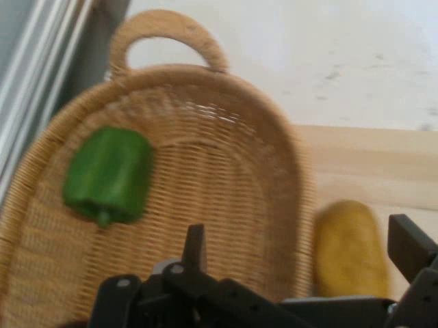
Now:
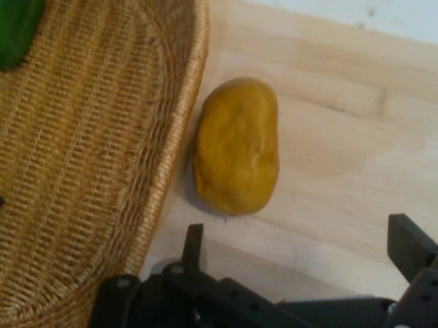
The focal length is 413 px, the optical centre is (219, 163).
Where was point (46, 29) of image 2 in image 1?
[156, 181]
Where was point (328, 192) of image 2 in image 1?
hidden
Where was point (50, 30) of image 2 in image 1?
[160, 181]
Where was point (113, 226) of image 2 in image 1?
out of view
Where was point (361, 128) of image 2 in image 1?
out of view
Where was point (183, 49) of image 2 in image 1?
[276, 180]
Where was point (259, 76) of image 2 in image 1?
[346, 190]
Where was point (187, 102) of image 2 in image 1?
[306, 241]
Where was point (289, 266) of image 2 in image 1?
out of view
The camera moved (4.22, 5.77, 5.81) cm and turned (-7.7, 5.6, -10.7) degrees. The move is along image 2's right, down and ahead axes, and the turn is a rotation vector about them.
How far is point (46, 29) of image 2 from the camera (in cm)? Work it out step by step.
Same point in image 1: (156, 181)
Lens distortion: small
Without the rotation = (156, 181) rotated by (7.7, -5.6, 10.7) degrees = (117, 109)
Shift in y = 109 - 29 = 80 px
Pixels from centre = 109 - 163 = -54 px
Depth = (focal length * move down - pixels from centre * move ahead) / shift = (413 * 5.77 - (-54) * 5.81) / 80 = (2383.01 - (-313.74)) / 80 = 2696.75 / 80 = 33.7 cm
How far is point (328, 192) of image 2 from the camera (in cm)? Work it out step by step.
Same point in image 1: hidden, so can't triangulate
Estimated depth ≈ 28.6 cm
